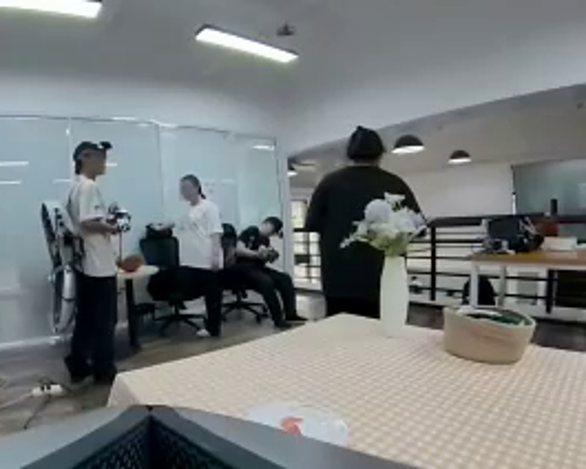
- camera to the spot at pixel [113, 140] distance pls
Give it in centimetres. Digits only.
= 312
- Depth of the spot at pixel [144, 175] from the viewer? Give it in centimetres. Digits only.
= 339
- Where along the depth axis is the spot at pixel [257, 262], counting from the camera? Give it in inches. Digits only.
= 145
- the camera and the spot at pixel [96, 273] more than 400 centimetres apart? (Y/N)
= N
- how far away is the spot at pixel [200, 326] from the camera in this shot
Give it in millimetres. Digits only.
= 3434
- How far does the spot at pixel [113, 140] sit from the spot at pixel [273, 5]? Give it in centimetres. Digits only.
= 245
